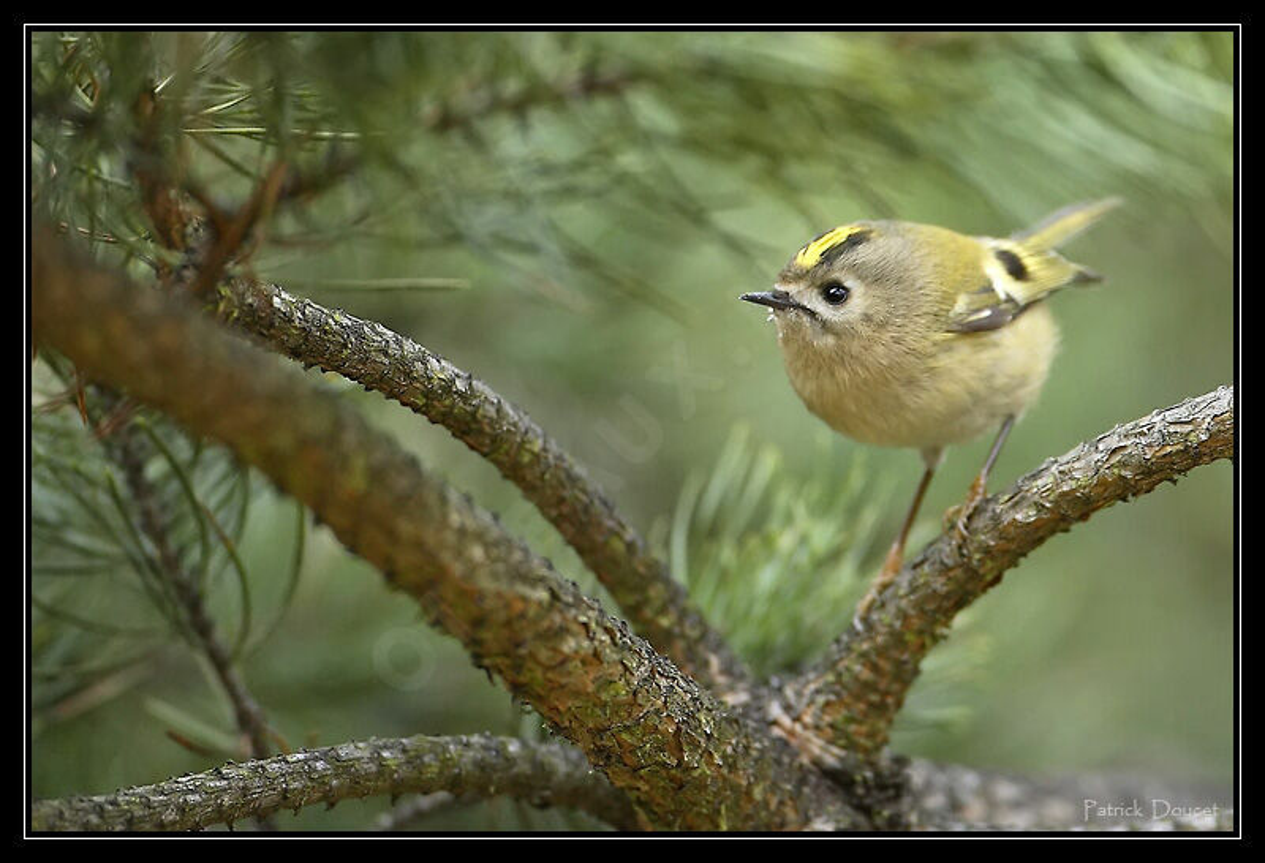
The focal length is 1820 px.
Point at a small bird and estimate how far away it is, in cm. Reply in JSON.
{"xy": [924, 337], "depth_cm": 37.4}
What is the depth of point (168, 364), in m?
0.226
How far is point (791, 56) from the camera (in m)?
0.382
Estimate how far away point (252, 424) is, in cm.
22.8
